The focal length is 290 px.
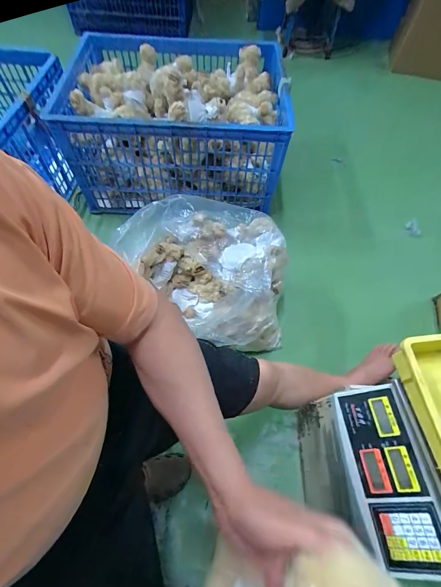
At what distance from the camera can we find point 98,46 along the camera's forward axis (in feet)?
3.805

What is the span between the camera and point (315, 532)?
0.290 meters

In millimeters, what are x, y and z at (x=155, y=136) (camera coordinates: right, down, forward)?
(-224, -541, 1004)

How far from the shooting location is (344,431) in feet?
1.725

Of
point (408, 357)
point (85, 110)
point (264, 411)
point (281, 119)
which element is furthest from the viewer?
point (281, 119)

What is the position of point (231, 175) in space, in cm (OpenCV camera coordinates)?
(4.3, -46.5, 114.7)

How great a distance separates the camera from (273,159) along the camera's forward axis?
1.081 m

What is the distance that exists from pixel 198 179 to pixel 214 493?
3.576 feet

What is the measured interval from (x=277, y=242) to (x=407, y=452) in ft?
1.957

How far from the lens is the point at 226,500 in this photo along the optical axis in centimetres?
31.5

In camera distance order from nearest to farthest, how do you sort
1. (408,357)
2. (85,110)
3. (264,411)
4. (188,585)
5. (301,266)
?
(408,357) → (188,585) → (264,411) → (85,110) → (301,266)

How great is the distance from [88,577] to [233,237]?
2.669 ft

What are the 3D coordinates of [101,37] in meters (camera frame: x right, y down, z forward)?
(-0.439, -0.947, 1.077)

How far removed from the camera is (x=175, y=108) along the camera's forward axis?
3.101 ft

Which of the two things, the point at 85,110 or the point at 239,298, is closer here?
the point at 239,298

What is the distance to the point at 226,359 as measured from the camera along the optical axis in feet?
2.038

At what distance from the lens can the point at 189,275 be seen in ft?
3.253

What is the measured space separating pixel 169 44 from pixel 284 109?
0.570 metres

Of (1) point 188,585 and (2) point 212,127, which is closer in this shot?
(1) point 188,585

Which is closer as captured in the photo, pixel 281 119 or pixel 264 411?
pixel 264 411

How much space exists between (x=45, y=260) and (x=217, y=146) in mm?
981

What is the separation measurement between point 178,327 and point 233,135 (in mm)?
838

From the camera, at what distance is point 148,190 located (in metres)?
1.175
